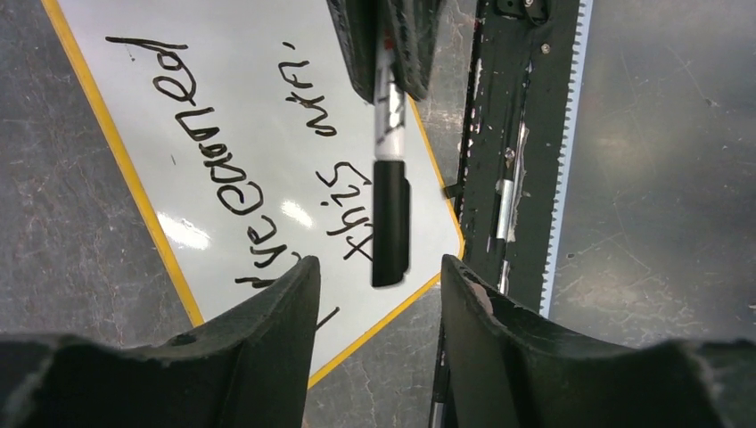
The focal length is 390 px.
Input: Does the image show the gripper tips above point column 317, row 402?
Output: Yes.
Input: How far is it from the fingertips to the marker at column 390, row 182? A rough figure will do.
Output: 4 cm away.
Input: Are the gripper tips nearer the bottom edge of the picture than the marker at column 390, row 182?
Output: Yes.
